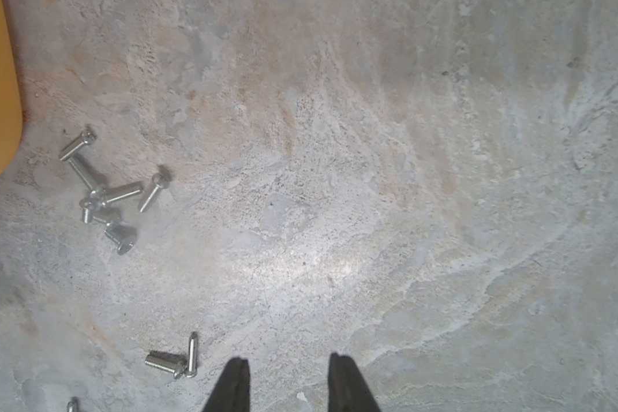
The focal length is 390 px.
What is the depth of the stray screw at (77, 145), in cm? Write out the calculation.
Actual size ≈ 2.4 cm
Opposite edges: (60, 160), (93, 132)
Size in pixels = √((93 - 60)² + (160 - 132)²) = 43 px
Distance from the camera = focal length · actual size / size in pixels = 390 · 2.4 / 43 = 21.8 cm
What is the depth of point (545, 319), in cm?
20.5
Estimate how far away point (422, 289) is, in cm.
20.9
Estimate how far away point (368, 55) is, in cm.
18.8
